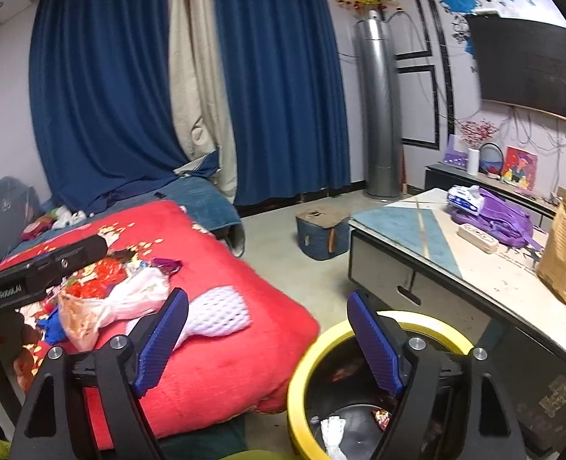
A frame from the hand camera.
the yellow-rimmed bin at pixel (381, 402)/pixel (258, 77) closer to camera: The yellow-rimmed bin at pixel (381, 402)
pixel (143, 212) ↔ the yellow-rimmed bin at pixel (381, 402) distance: 0.82m
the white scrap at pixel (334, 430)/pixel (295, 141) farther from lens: Pixel (295, 141)
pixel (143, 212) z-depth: 0.67m
